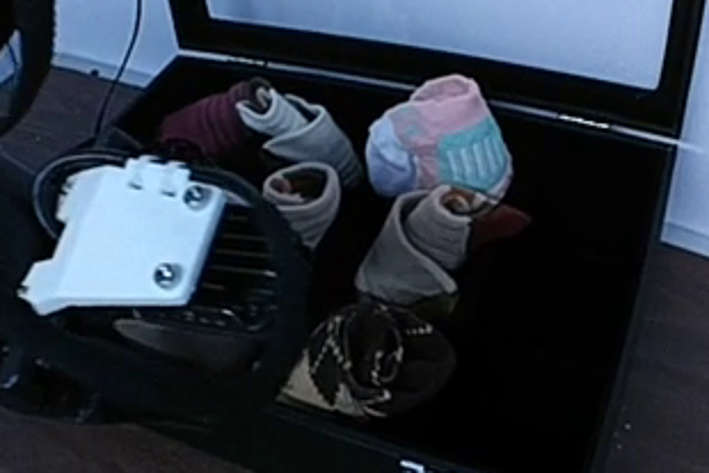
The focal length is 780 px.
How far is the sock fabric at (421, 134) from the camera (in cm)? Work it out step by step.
Real size ≈ 7.2 cm
Edges: (369, 132), (502, 138)
Apparent size = √((502 − 369)² + (138 − 132)²) = 133 px
Depth = focal length × real size / apparent size = 780 × 7.2 / 133 = 42.2 cm
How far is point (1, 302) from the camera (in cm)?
22.6
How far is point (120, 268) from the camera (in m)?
0.22
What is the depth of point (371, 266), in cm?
43.2
